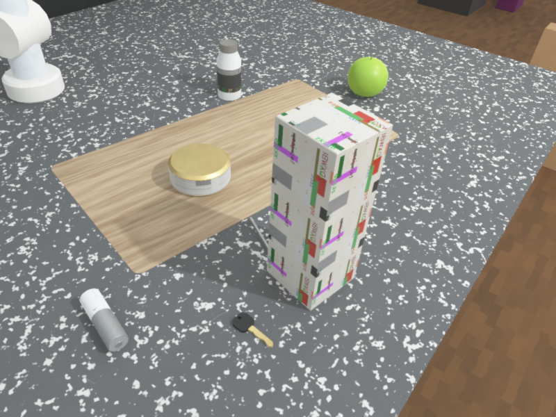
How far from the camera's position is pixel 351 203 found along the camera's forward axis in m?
0.415

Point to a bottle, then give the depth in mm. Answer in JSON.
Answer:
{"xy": [229, 71], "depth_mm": 784}

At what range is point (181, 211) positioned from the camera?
59.3cm

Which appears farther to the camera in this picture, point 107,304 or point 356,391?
point 107,304

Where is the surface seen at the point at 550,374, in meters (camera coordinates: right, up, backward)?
(0.686, -0.417, -1.138)

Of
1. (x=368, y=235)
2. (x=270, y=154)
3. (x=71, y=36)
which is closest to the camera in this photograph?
(x=368, y=235)

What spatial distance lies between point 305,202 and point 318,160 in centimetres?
5.3

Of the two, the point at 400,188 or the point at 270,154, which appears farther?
the point at 270,154

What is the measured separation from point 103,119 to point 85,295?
0.385 m

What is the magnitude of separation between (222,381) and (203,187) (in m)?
0.266

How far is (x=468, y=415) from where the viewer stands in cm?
104.8

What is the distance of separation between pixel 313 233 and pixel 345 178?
6.6 cm

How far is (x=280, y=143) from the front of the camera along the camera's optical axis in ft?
1.311

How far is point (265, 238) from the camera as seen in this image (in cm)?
56.5

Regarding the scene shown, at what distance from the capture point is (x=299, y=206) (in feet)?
1.373

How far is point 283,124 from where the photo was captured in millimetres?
385

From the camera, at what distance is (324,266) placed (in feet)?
1.474

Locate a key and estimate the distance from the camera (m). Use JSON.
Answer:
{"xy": [249, 326], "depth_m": 0.465}

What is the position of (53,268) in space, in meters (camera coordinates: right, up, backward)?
(-0.255, -0.068, -0.512)

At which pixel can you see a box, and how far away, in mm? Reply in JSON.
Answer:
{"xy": [322, 194], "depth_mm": 385}
